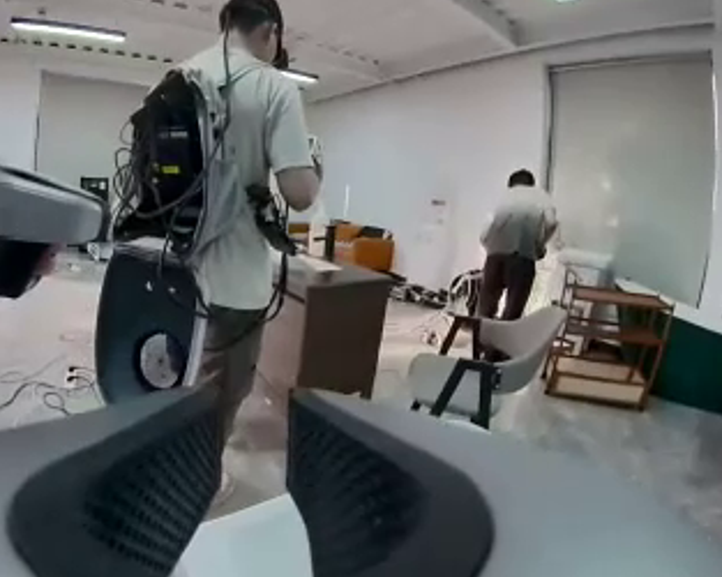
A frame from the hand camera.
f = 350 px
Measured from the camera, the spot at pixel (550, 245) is 335.2 centimetres away.
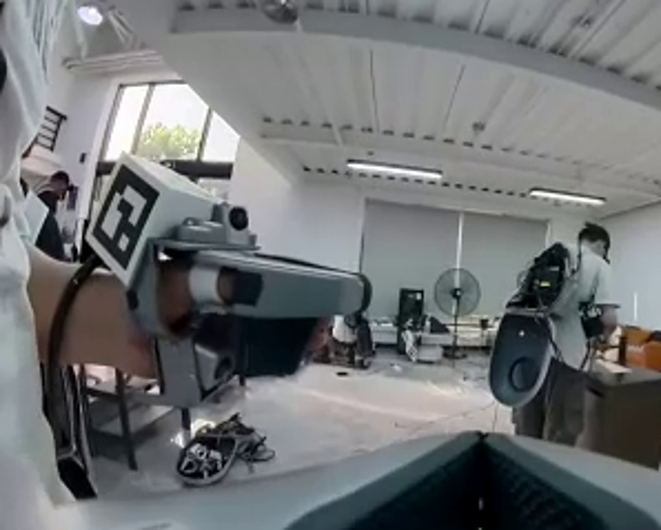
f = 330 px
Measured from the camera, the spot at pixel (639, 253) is 369.2 centimetres away.
